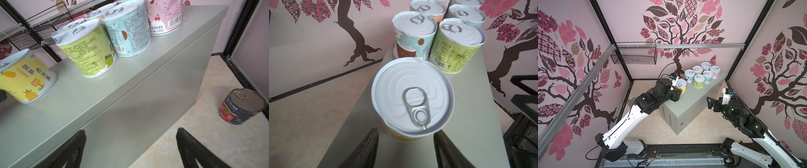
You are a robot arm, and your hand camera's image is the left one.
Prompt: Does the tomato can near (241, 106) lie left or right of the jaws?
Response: Looks like right.

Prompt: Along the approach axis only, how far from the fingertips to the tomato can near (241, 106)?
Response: It's 14.9 cm.

